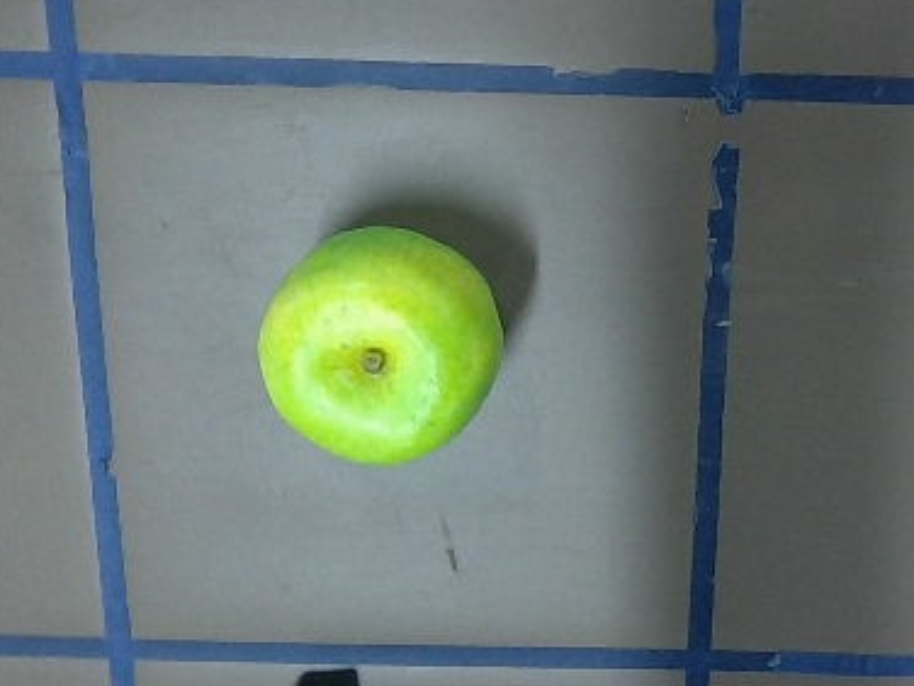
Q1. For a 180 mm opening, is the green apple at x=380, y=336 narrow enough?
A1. Yes.

